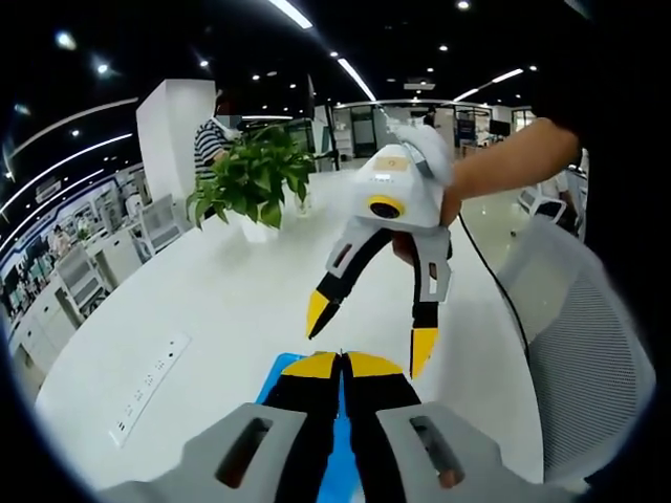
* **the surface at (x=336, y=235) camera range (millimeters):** 644
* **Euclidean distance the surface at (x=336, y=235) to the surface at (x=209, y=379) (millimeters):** 498
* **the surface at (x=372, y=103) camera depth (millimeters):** 5097
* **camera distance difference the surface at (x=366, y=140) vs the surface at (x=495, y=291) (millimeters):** 5318
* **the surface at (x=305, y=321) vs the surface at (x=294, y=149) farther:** surface at (x=294, y=149)
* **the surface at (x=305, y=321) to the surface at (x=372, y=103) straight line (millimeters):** 6436
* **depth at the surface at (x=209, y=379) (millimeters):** 257
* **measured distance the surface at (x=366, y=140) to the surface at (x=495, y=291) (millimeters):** 6231
